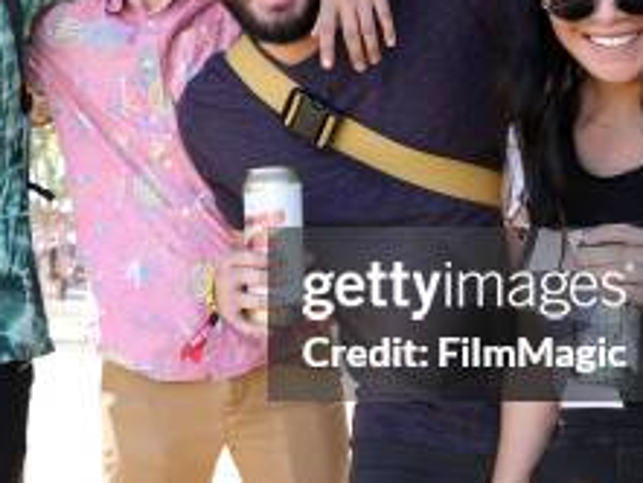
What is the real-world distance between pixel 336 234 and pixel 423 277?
20cm

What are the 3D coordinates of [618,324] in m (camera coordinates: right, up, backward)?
(0.51, -0.14, -2.81)

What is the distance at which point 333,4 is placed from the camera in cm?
340

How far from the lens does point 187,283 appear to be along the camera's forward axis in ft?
12.6

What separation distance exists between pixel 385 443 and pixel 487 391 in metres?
0.24

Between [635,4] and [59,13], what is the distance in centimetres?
160

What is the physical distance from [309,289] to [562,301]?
60cm

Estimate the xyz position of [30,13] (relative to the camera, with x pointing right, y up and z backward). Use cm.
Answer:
(-72, 57, -383)

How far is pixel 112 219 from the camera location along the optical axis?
12.8 feet

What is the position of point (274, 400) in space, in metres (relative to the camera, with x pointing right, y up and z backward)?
(-0.12, -0.38, -3.84)

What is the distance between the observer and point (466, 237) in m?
3.40

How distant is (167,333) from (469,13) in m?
1.07

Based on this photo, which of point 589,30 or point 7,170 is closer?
point 589,30

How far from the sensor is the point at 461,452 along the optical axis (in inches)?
128

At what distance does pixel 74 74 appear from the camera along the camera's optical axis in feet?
12.8

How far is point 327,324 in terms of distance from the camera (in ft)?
11.4

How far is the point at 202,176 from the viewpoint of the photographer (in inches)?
143

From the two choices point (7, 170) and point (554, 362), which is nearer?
point (554, 362)

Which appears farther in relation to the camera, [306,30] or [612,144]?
[306,30]

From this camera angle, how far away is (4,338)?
11.8 feet

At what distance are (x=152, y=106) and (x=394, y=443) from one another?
1123 millimetres
